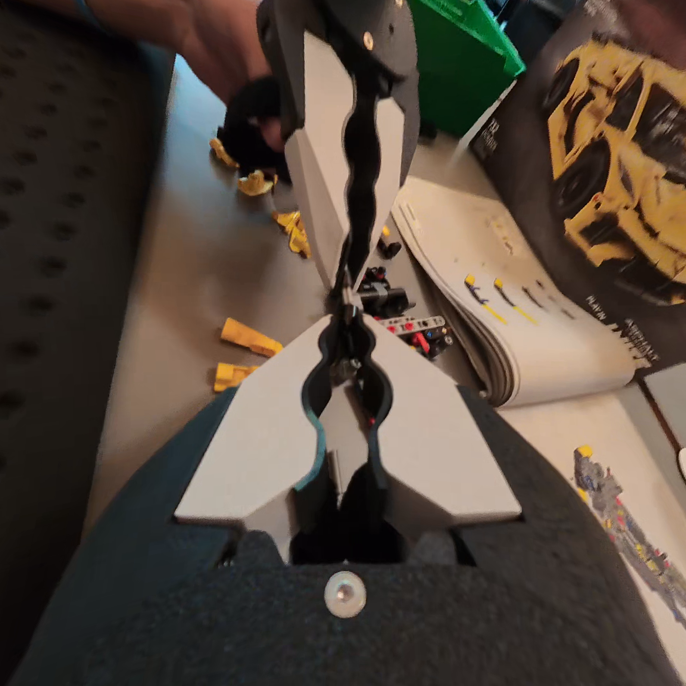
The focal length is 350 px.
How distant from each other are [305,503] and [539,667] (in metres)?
0.044

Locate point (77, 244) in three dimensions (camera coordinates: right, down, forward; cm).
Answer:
(-12.6, -4.7, 17.1)

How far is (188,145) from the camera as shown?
0.267 metres

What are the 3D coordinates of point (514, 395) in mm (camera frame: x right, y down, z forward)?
(121, 37, 241)

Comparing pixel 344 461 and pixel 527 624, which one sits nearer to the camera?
pixel 527 624

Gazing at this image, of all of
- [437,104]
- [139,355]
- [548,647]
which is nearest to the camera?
[548,647]

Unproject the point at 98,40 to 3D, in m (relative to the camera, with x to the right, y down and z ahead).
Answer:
(-0.164, -0.204, 0.247)

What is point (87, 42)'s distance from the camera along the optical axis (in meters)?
0.241

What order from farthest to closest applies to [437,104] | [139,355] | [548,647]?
[437,104] → [139,355] → [548,647]

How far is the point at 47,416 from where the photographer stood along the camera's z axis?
0.133 metres

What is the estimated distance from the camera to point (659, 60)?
330mm

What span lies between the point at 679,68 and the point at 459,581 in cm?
48.7

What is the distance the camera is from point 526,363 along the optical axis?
0.249 meters

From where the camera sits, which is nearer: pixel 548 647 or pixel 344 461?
pixel 548 647

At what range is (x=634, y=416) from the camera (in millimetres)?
350

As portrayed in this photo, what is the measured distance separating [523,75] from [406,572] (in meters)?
0.572

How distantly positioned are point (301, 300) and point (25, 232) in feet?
0.459

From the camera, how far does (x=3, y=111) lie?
18.9cm

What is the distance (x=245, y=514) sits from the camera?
0.063 meters

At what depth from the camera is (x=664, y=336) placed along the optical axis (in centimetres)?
33.6

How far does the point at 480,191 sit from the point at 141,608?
0.512m

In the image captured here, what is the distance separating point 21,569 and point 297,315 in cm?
16.8
